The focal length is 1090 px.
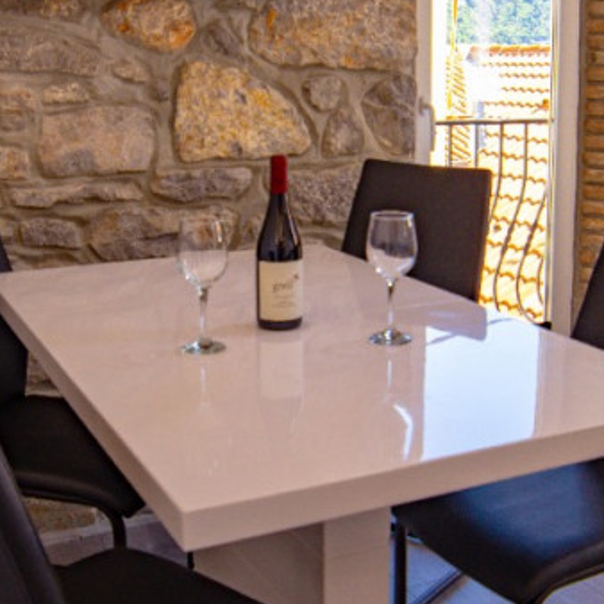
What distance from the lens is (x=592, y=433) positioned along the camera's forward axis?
1395 millimetres

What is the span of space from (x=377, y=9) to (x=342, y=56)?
171 mm

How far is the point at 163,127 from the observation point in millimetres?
2779

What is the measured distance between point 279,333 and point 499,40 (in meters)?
2.37

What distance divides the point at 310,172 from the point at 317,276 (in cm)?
78

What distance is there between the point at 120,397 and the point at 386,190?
4.23 ft

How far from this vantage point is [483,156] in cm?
422

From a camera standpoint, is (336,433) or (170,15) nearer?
(336,433)

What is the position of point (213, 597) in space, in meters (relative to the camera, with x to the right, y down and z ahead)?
(-0.12, 0.40, 1.54)

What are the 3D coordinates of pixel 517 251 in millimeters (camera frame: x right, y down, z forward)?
(860, -202, 4323)

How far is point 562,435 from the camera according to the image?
1369mm

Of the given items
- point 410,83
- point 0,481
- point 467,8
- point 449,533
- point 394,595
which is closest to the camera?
point 0,481

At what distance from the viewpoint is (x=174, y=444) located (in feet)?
4.34

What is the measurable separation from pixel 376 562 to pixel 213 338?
44cm

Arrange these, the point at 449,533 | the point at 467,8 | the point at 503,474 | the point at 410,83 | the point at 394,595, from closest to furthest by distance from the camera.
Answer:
1. the point at 503,474
2. the point at 449,533
3. the point at 394,595
4. the point at 410,83
5. the point at 467,8

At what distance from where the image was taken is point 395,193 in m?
2.61

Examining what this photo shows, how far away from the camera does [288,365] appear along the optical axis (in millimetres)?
1640

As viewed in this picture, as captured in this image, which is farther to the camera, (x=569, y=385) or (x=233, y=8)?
(x=233, y=8)

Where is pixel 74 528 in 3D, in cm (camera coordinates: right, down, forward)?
(-57, 57, 284)

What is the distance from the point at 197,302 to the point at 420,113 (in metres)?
1.80

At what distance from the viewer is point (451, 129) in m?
3.93

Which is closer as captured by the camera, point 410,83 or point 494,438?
point 494,438

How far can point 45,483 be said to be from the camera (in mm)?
2007
